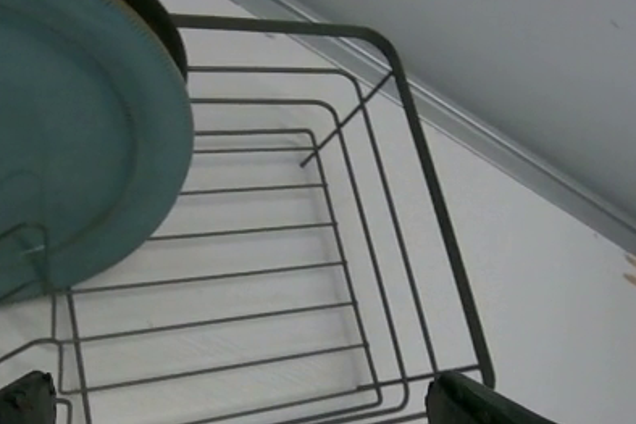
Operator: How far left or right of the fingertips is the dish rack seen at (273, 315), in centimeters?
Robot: right: 2.1
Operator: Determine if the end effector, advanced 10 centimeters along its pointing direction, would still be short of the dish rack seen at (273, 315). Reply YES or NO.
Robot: YES
